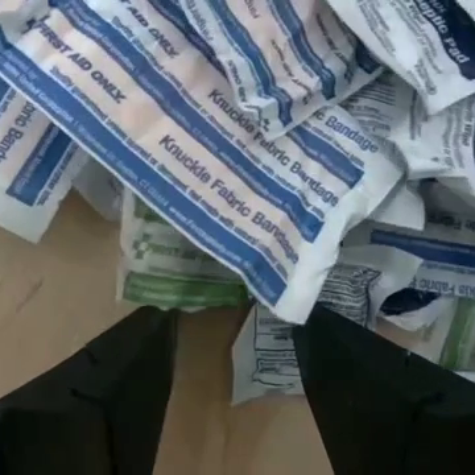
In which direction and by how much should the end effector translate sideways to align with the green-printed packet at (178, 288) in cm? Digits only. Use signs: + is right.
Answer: -1.2
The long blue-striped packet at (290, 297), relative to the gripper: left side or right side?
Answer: right
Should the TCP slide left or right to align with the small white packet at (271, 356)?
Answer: right
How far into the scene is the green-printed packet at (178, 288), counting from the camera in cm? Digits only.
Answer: 9.2
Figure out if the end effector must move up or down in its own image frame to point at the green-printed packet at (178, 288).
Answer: up
